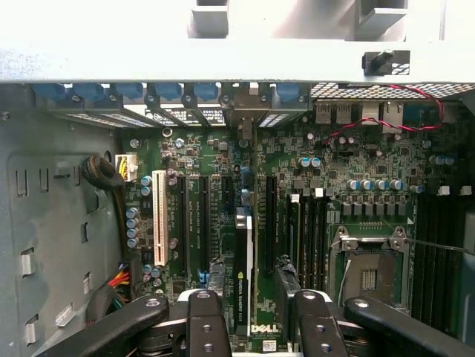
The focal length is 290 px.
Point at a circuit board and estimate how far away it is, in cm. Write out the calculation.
Location: (312, 191)
Endpoints: (133, 244), (415, 222)
Span in pixels = sqrt((415 - 133)**2 + (244 - 222)**2) = 283 px
True span ~ 26.8 cm
Depth = focal length * true span / span in pixels = 290 * 26.8 / 283 = 27.5 cm
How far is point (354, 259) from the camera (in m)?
0.277
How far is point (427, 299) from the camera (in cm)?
28.1
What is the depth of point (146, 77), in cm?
11.8
